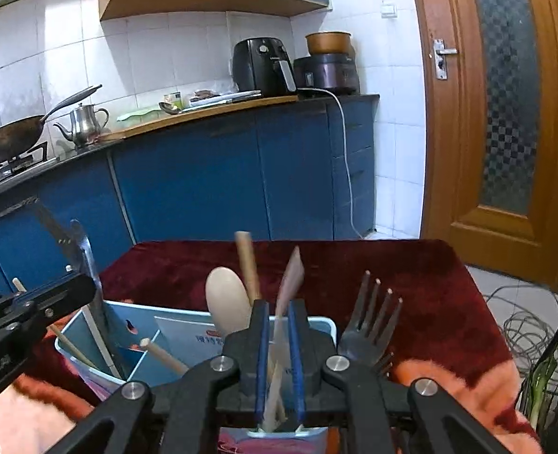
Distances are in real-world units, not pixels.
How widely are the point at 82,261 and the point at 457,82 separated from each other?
1320 millimetres

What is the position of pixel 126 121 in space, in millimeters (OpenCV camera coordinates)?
(-570, -398, 930)

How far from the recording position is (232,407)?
0.226 ft

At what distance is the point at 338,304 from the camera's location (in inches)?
12.51

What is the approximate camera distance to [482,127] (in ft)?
3.092

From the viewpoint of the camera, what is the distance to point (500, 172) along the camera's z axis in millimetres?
969

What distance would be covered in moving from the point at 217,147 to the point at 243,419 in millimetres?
824

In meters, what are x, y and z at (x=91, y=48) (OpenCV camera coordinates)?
(-0.751, -0.728, 0.821)

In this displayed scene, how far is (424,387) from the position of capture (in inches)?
2.55

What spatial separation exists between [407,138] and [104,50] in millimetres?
1446

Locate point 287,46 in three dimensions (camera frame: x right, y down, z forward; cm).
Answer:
(5.6, -107.6, 148.5)

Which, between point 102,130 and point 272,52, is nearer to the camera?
point 102,130

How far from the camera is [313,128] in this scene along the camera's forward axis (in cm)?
108.4

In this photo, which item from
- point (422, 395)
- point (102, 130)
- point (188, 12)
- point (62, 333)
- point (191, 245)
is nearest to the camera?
point (422, 395)

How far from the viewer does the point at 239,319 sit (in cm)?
16.5

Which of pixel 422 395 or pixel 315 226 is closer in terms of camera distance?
pixel 422 395

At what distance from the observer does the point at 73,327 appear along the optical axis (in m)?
0.175

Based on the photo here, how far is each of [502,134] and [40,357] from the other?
4.946 ft

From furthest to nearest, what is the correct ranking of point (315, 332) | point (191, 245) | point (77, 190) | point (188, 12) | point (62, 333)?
1. point (188, 12)
2. point (77, 190)
3. point (191, 245)
4. point (62, 333)
5. point (315, 332)

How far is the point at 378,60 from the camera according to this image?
4.008 feet

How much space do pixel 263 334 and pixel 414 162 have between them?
4.774ft

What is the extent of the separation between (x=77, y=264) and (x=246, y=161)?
767 mm

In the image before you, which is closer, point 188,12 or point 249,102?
point 249,102
